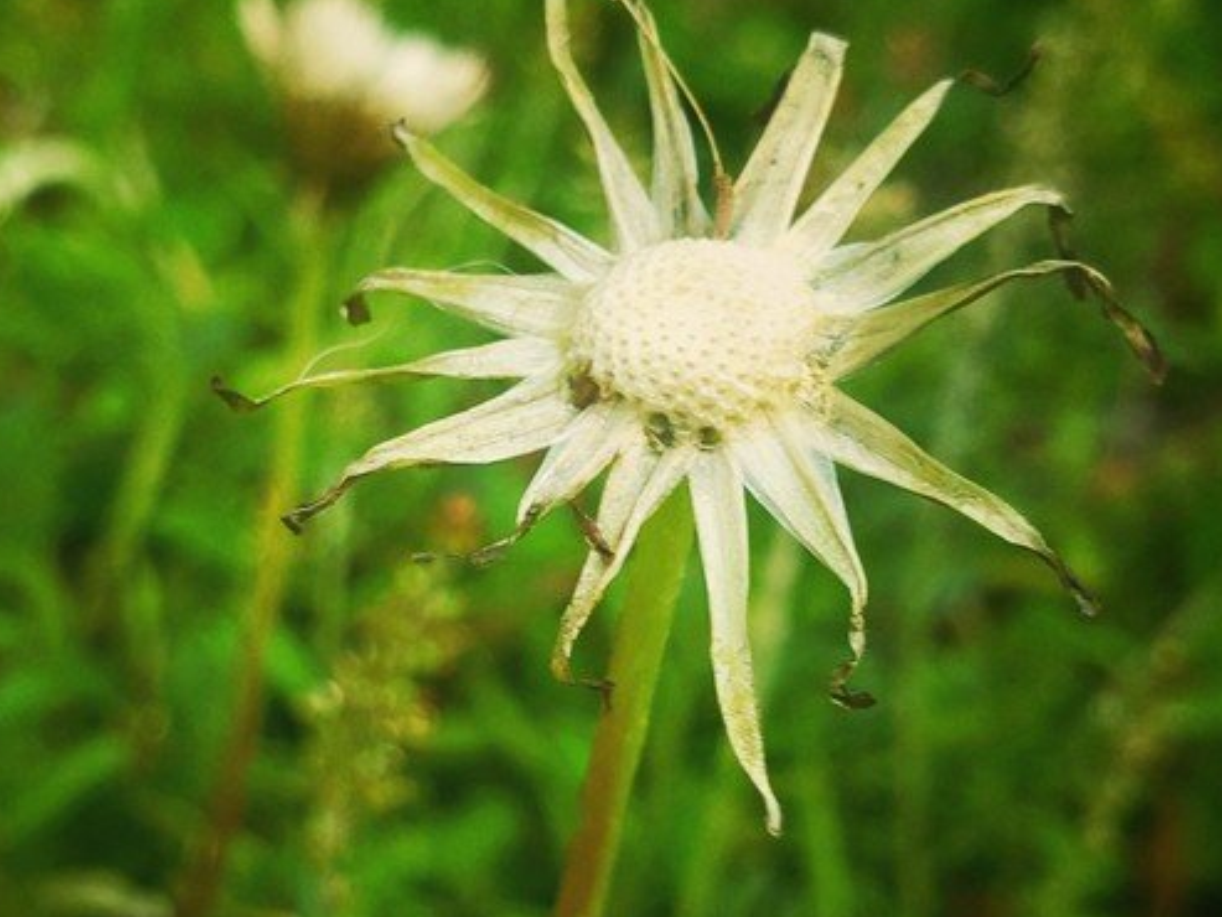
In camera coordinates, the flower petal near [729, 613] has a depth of 4.6 inches.
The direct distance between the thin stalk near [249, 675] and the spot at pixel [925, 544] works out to 2.3 inches.
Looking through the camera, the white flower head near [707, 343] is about 4.7 inches away.
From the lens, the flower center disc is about 4.7 inches away.
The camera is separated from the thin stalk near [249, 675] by 7.7 inches.
